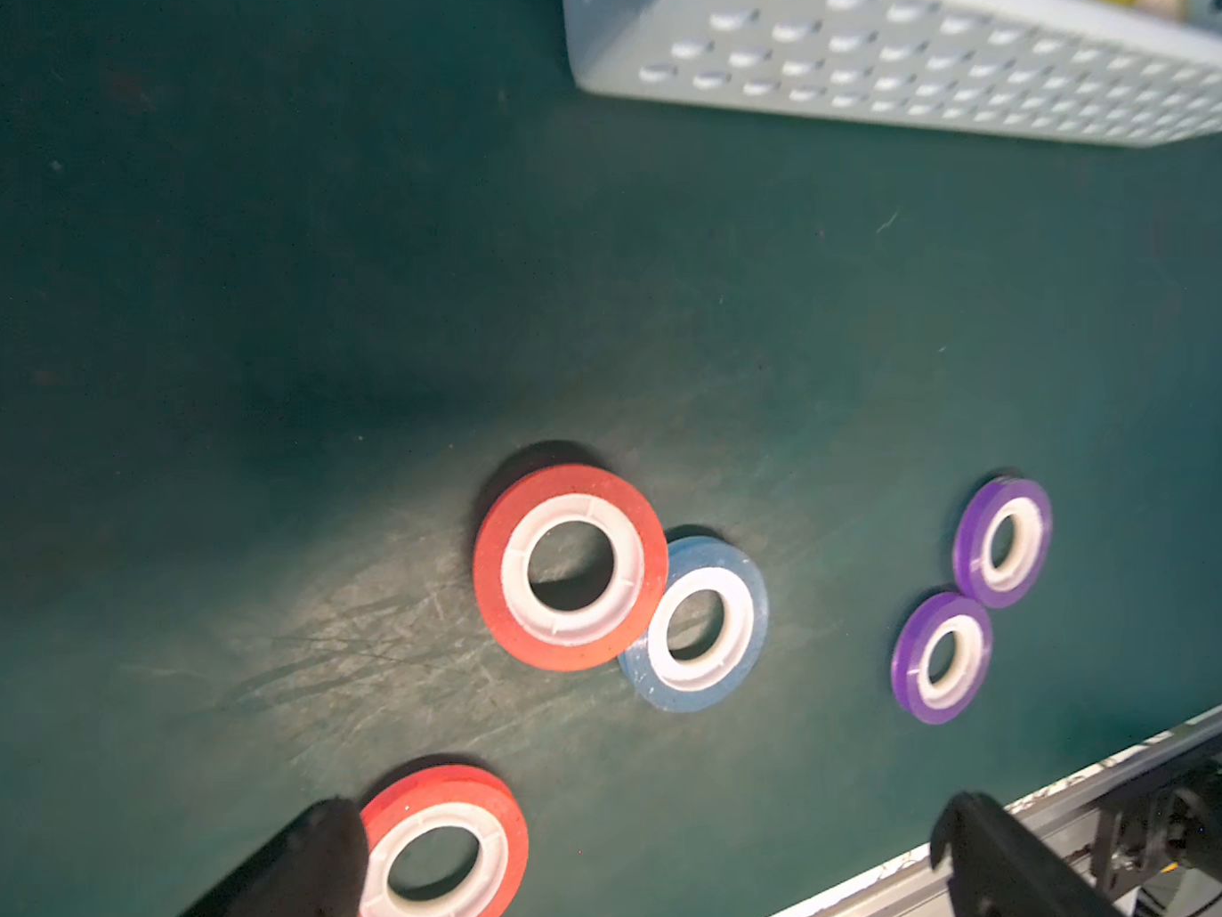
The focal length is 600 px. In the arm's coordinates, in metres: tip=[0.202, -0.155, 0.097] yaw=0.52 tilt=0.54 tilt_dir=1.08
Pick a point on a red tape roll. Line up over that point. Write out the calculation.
Red tape roll: pixel (546, 637)
Going straight down, the gripper lands at: (529, 595)
Offset right in the picture ≈ 0.004 m
Offset up in the picture ≈ -0.011 m
Picture right, in the arm's axes = (cos(yaw), sin(yaw)) = (cos(0.52), sin(0.52)) = (0.868, 0.497)
Picture up, in the arm's axes = (-sin(yaw), cos(yaw)) = (-0.497, 0.868)
Move = offset right × picture right + offset up × picture up = 0.004 × (0.868, 0.497) + (-0.011) × (-0.497, 0.868) = (0.009, -0.008) m
Target = tip + move = (0.202, -0.155) + (0.009, -0.008) = (0.211, -0.163) m
Distance to move = √(0.009² + (-0.008)²) = 0.012 m
Lined up already (within 0.02 m)? 0.012 < 0.02, so yes
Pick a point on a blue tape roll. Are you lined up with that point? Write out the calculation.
Blue tape roll: pixel (677, 685)
Going straight down, the gripper lands at: (529, 595)
Offset right in the picture ≈ 0.047 m
Offset up in the picture ≈ -0.039 m
Picture right, in the arm's axes = (cos(yaw), sin(yaw)) = (cos(0.52), sin(0.52)) = (0.868, 0.497)
Picture up, in the arm's axes = (-sin(yaw), cos(yaw)) = (-0.497, 0.868)
Move = offset right × picture right + offset up × picture up = 0.047 × (0.868, 0.497) + (-0.039) × (-0.497, 0.868) = (0.060, -0.010) m
Target = tip + move = (0.202, -0.155) + (0.060, -0.010) = (0.262, -0.165) m
Distance to move = √(0.060² + (-0.010)²) = 0.061 m
Lined up (within 0.02 m)? 0.061 ≥ 0.02, so no
